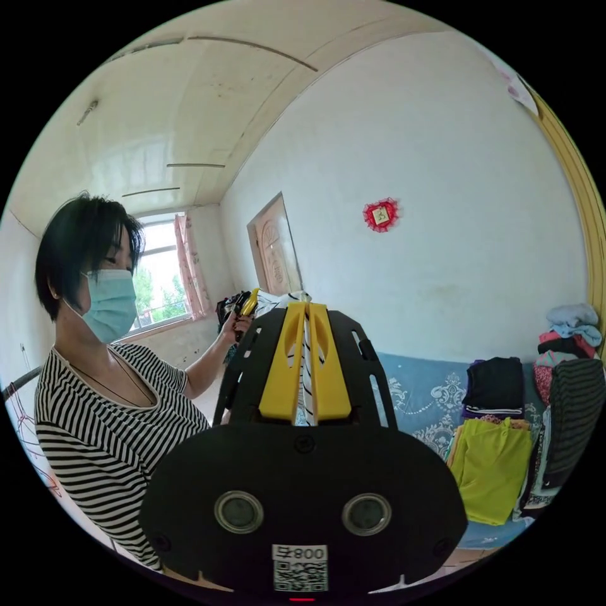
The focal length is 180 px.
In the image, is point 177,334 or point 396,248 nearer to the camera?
point 396,248

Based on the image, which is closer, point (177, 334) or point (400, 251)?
point (400, 251)

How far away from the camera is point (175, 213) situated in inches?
146.66

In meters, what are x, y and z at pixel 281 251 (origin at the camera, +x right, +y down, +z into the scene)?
(-0.416, -0.993, 2.955)

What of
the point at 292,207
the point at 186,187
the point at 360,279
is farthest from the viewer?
the point at 186,187

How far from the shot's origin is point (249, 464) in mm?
39

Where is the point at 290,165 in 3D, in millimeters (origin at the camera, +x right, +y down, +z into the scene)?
(-221, -2175, 2169)

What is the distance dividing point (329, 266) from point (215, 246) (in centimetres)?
378.6

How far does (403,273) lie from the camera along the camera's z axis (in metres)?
1.525

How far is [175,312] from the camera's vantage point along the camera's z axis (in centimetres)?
400.9

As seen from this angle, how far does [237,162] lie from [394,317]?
421.6cm

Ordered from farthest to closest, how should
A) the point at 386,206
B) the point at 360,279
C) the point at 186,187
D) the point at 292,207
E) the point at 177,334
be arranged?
the point at 177,334
the point at 186,187
the point at 292,207
the point at 360,279
the point at 386,206

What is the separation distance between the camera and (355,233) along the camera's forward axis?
1794mm

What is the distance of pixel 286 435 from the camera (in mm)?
48

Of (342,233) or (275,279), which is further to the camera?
(275,279)

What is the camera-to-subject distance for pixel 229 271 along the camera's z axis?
4721 millimetres

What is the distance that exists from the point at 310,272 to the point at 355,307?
0.842 m

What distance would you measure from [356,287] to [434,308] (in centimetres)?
87.8

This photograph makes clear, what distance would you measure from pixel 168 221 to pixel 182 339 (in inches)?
131.09

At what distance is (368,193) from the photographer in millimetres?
1522

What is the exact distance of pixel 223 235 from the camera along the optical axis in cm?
457.7

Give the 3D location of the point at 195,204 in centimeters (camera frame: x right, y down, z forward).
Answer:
(-311.9, -295.4, 397.1)

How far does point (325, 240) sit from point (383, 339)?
54.54 inches
